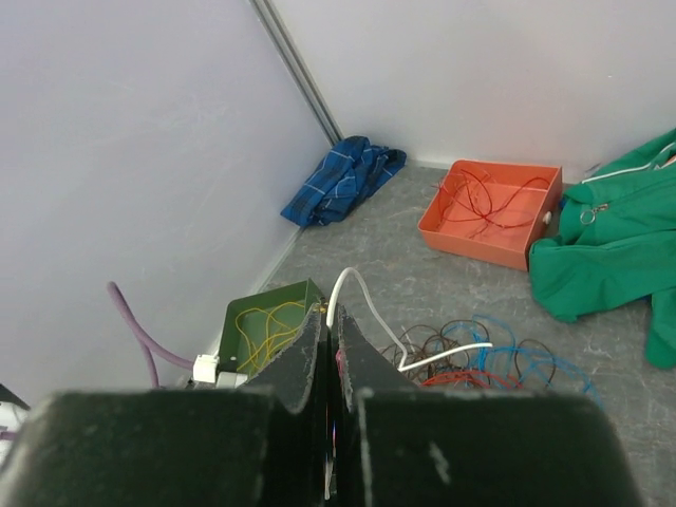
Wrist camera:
**checking depth order, point column 584, row 176 or point column 577, row 24 nearer the camera?**
point column 577, row 24

**checking depth order, point column 517, row 271 or point column 270, row 224 nearer the camera?**
point column 517, row 271

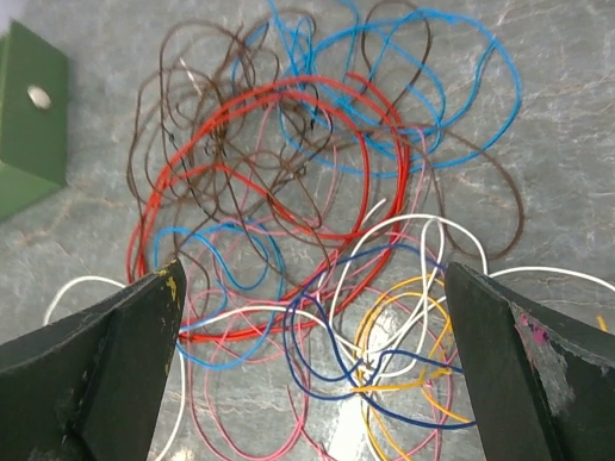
**checking depth order, point column 523, row 268 or point column 516, row 350 nearer the camera?**
point column 516, row 350

**checking depth order, point column 16, row 187 or point column 327, row 405 nearer the camera?**
point column 327, row 405

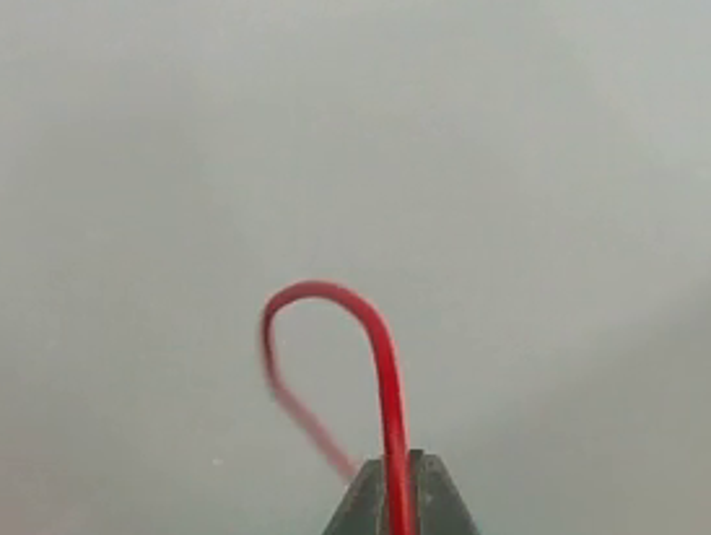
**checking depth order, point column 390, row 172 or point column 107, row 458 nearer the camera?**
point column 390, row 172

